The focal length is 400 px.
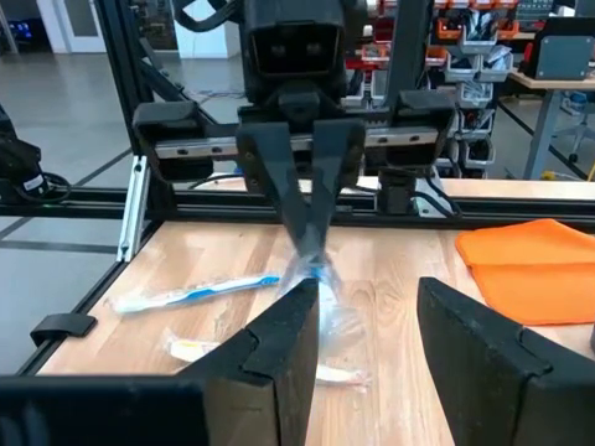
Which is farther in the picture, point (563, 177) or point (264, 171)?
point (563, 177)

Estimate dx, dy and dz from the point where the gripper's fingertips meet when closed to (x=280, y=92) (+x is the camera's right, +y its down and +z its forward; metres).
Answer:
(-0.028, -0.094, 0.122)

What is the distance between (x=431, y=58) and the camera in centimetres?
194.5

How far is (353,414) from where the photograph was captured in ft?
1.10

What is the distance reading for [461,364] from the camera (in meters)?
0.08

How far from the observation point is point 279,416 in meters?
0.06

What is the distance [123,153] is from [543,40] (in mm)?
2918

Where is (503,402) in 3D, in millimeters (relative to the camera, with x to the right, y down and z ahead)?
(33, 29, 61)

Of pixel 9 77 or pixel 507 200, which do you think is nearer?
pixel 507 200

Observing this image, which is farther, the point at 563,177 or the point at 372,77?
the point at 563,177

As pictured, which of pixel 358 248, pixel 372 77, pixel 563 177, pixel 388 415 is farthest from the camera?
pixel 563 177

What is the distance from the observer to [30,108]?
4.43 metres

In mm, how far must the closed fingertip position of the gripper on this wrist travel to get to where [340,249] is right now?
445

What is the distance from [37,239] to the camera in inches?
88.99

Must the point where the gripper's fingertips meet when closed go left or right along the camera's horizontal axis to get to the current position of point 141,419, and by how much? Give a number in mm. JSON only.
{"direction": "left", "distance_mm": 33}

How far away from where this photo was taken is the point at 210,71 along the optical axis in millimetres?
5200

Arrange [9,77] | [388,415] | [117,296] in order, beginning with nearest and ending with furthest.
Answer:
[388,415], [117,296], [9,77]

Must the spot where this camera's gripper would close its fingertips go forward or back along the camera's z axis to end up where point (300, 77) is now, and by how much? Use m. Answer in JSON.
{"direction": "forward", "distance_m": 0.123}

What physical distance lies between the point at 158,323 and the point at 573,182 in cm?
70.9

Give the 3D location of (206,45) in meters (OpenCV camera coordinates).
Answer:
(-1.196, -2.359, 5.405)

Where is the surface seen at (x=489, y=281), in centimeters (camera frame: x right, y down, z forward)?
(23.1, 7.1, 46.6)

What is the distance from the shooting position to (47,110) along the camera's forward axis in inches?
170.58

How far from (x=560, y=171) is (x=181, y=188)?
291.8 centimetres

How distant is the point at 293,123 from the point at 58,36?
22.081 ft

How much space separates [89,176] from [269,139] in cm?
303.5

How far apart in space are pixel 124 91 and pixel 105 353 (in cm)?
33.2

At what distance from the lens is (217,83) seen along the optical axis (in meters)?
4.79
